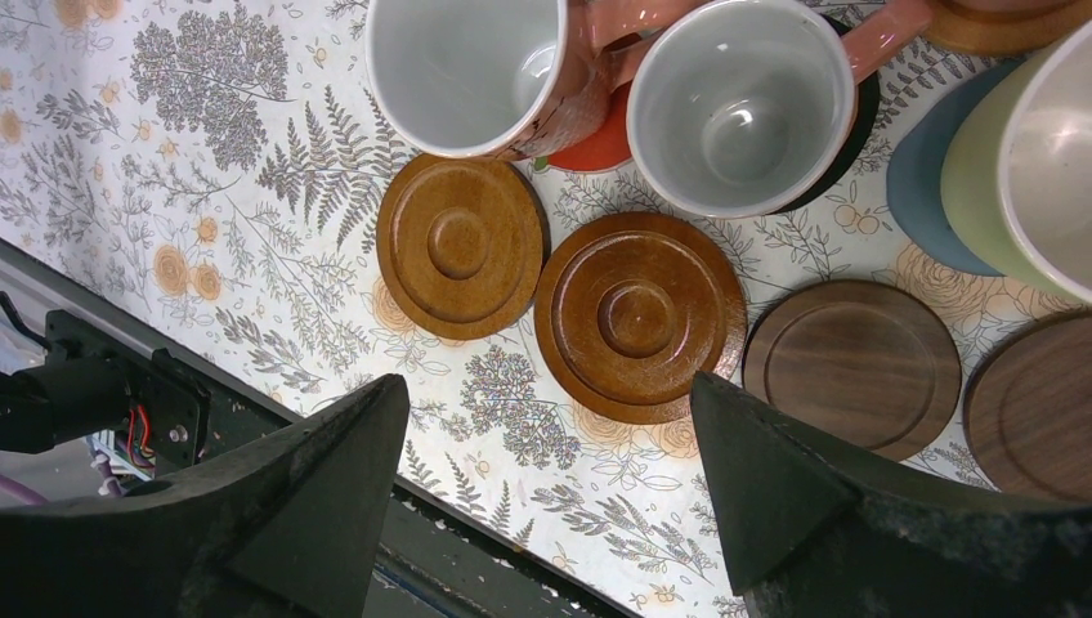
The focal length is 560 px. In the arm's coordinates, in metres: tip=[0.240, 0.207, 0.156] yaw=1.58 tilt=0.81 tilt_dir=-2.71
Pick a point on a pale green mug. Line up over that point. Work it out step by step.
Pale green mug: pixel (1030, 155)
Going straight down, the gripper lands at: (664, 310)
Error right in the picture ≈ 0.143 m
Error up in the picture ≈ 0.069 m
Picture right, in the arm's axes = (cos(yaw), sin(yaw)) = (cos(1.58), sin(1.58)) = (-0.009, 1.000)
Picture up, in the arm's axes = (-sin(yaw), cos(yaw)) = (-1.000, -0.009)
Move = error right × picture right + error up × picture up = 0.143 × (-0.009, 1.000) + 0.069 × (-1.000, -0.009) = (-0.070, 0.142) m
Target = tip + move = (0.240, 0.207) + (-0.070, 0.142) = (0.170, 0.349) m
Distance to move = √((-0.070)² + 0.142²) = 0.158 m
Lined up to begin with (within 0.02 m)? 0.158 ≥ 0.02, so no
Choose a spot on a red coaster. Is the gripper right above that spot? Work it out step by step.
Red coaster: pixel (599, 144)
Going straight down, the gripper lands at: (664, 310)
Error right in the picture ≈ -0.035 m
Error up in the picture ≈ 0.082 m
Picture right, in the arm's axes = (cos(yaw), sin(yaw)) = (cos(1.58), sin(1.58)) = (-0.009, 1.000)
Picture up, in the arm's axes = (-sin(yaw), cos(yaw)) = (-1.000, -0.009)
Move = error right × picture right + error up × picture up = -0.035 × (-0.009, 1.000) + 0.082 × (-1.000, -0.009) = (-0.082, -0.036) m
Target = tip + move = (0.240, 0.207) + (-0.082, -0.036) = (0.158, 0.171) m
Distance to move = √((-0.082)² + (-0.036)²) = 0.090 m
Lined up (within 0.02 m)? 0.090 ≥ 0.02, so no
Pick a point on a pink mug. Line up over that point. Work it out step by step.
Pink mug: pixel (470, 66)
Going straight down, the gripper lands at: (664, 310)
Error right in the picture ≈ -0.075 m
Error up in the picture ≈ 0.112 m
Picture right, in the arm's axes = (cos(yaw), sin(yaw)) = (cos(1.58), sin(1.58)) = (-0.009, 1.000)
Picture up, in the arm's axes = (-sin(yaw), cos(yaw)) = (-1.000, -0.009)
Move = error right × picture right + error up × picture up = -0.075 × (-0.009, 1.000) + 0.112 × (-1.000, -0.009) = (-0.111, -0.076) m
Target = tip + move = (0.240, 0.207) + (-0.111, -0.076) = (0.129, 0.131) m
Distance to move = √((-0.111)² + (-0.076)²) = 0.135 m
Lined up to begin with (within 0.02 m)? 0.135 ≥ 0.02, so no
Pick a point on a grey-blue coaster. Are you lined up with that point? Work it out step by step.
Grey-blue coaster: pixel (921, 173)
Going straight down, the gripper lands at: (664, 310)
Error right in the picture ≈ 0.108 m
Error up in the picture ≈ 0.063 m
Picture right, in the arm's axes = (cos(yaw), sin(yaw)) = (cos(1.58), sin(1.58)) = (-0.009, 1.000)
Picture up, in the arm's axes = (-sin(yaw), cos(yaw)) = (-1.000, -0.009)
Move = error right × picture right + error up × picture up = 0.108 × (-0.009, 1.000) + 0.063 × (-1.000, -0.009) = (-0.064, 0.107) m
Target = tip + move = (0.240, 0.207) + (-0.064, 0.107) = (0.176, 0.314) m
Distance to move = √((-0.064)² + 0.107²) = 0.125 m
Lined up (within 0.02 m)? 0.125 ≥ 0.02, so no
